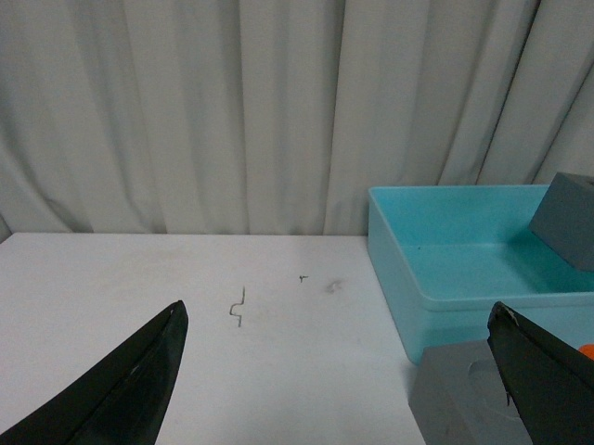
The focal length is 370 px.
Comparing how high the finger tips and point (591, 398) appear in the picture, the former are higher.
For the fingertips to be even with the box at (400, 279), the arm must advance 24 cm.
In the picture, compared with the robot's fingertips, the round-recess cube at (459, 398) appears lower.
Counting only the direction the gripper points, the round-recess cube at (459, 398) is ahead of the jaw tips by 9 cm.
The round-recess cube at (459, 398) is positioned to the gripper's right.
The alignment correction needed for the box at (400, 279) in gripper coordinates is 10 cm right and 18 cm down.
